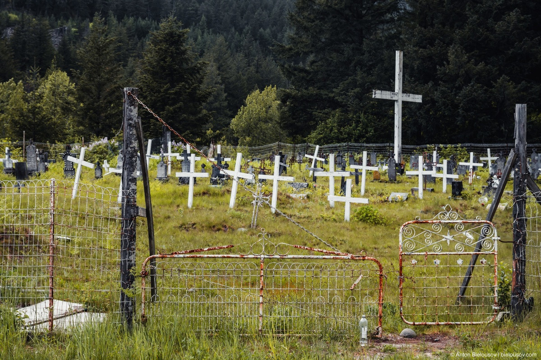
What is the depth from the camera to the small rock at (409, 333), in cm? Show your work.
Opposite edges: (399, 333), (416, 335)
Physical size parallel to the image plane: about 23.9 cm
Apparent size = sqrt((416 - 399)^2 + (335 - 333)^2) = 17 px
Focal length: about 520 px
Depth = focal length * physical size / apparent size = 520 * 23.9 / 17 = 731.1 cm
